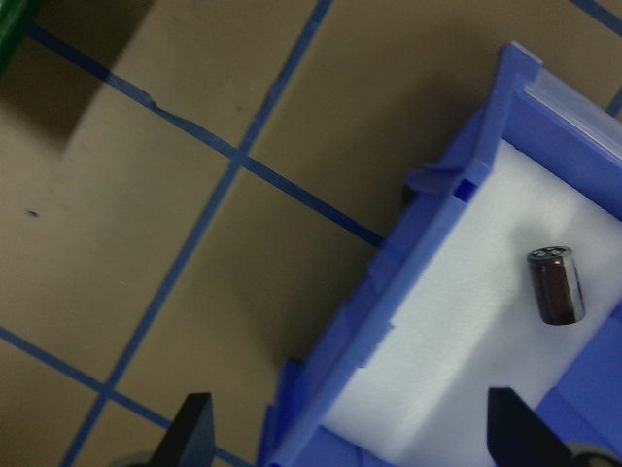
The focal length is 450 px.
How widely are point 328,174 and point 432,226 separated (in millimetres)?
144

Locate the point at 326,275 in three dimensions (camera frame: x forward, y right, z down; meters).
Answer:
(0.375, 0.008, 0.038)

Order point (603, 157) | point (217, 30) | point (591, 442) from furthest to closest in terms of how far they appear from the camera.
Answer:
point (591, 442) → point (217, 30) → point (603, 157)

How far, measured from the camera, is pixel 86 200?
0.36 metres

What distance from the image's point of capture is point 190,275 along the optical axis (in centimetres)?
37.3

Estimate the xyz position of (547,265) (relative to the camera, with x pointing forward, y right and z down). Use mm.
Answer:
(352, 181, 27)

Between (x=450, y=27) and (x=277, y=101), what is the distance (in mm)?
145

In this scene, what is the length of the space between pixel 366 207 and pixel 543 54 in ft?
0.60

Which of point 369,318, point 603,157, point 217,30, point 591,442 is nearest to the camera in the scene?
point 369,318

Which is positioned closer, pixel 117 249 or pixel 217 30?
pixel 217 30

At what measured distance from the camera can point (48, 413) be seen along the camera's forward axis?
1.286ft

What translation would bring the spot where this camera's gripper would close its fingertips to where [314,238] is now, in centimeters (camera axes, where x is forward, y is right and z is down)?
(21.0, -1.3, -5.3)

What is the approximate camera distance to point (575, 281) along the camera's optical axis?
356mm

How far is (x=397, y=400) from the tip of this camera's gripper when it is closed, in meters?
0.24

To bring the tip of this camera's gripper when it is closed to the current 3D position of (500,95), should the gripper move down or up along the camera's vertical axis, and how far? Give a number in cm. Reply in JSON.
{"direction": "up", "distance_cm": 13.7}

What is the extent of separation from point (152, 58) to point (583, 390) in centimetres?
44.6

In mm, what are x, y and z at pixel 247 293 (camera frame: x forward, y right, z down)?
(376, -58, 53)

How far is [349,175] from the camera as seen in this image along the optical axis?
36.2 centimetres

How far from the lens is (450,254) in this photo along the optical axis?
1.193 feet

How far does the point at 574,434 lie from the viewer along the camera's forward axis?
14.52 inches

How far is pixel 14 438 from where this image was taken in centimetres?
39.7

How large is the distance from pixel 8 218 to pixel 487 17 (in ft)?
1.36

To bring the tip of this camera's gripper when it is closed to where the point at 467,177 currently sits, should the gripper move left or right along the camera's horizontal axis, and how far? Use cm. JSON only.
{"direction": "right", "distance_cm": 6.6}

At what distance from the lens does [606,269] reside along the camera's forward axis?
0.37 meters

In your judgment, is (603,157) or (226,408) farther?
(226,408)

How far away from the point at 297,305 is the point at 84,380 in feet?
0.65

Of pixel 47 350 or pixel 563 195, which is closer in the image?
pixel 563 195
